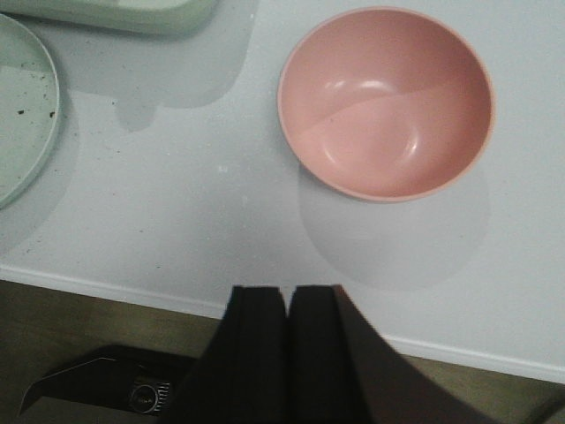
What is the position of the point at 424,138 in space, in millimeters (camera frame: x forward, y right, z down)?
(315, 104, -46)

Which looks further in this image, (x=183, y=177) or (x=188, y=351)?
(x=188, y=351)

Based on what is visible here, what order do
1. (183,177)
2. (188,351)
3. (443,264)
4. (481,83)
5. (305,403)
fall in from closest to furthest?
1. (305,403)
2. (481,83)
3. (443,264)
4. (183,177)
5. (188,351)

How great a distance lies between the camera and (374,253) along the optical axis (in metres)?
0.310

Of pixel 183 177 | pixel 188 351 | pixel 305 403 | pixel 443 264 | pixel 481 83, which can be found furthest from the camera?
pixel 188 351

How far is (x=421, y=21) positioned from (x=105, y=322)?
0.923m

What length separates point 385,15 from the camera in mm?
297

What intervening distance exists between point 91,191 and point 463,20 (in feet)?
1.067

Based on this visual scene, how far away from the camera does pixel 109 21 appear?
0.306 meters

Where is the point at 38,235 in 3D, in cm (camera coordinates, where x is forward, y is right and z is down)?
(32.0, -17.6, 2.5)

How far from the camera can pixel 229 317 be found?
9.4 cm

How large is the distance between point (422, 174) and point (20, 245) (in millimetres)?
292

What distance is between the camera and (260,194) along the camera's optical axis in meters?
0.325

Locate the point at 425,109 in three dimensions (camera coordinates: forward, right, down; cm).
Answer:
(31.9, 10.7, -6.7)

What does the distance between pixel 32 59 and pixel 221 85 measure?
0.152m

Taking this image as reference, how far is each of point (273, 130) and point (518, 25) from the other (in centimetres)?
21.8

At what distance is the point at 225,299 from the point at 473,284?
0.565ft

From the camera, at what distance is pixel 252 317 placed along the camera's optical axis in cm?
9.3

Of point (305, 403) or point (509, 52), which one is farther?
point (509, 52)

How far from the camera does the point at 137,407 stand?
2.638 feet

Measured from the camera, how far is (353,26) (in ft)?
0.990

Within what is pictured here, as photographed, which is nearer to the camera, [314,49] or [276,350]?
[276,350]

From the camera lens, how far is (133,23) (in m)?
0.303
